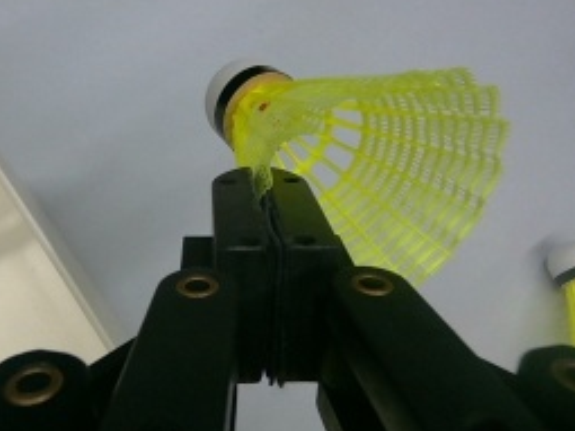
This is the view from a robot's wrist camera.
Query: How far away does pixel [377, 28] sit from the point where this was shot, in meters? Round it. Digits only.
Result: 0.35
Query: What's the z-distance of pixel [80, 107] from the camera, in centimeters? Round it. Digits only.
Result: 28
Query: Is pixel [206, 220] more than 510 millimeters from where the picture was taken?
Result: Nope
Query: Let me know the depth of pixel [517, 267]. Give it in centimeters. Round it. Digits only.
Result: 32
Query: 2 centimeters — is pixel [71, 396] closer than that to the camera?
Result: Nope
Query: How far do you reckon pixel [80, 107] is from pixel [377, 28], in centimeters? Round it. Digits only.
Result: 20
